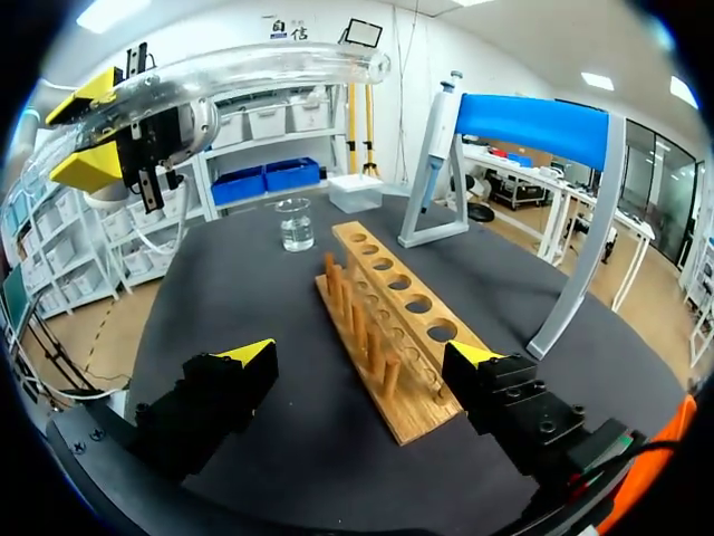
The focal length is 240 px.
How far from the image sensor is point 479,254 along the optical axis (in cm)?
38.3

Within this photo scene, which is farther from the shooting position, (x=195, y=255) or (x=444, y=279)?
(x=195, y=255)

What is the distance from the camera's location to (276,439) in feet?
0.49

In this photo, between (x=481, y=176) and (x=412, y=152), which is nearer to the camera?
(x=412, y=152)

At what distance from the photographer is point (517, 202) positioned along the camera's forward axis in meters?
2.63

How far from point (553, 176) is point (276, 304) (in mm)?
1854

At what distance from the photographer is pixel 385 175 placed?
2.55 metres

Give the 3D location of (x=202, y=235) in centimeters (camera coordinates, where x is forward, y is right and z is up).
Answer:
(51.9, -42.1, 6.7)

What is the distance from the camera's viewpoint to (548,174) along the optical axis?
1224 mm

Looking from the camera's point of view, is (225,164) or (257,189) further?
(225,164)

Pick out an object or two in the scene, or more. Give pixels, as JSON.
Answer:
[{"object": "rack", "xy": [391, 318]}, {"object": "beaker", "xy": [296, 223]}, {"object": "tube", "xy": [235, 69]}]

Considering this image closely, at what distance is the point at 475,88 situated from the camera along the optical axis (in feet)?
7.81

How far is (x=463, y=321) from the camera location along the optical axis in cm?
26.0

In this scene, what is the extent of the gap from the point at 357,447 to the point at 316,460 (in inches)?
1.43

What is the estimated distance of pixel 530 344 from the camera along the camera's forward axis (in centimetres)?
20.3

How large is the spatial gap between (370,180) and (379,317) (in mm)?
410

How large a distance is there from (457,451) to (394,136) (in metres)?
2.70

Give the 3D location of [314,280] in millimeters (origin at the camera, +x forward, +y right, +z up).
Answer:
(343, -70, -30)
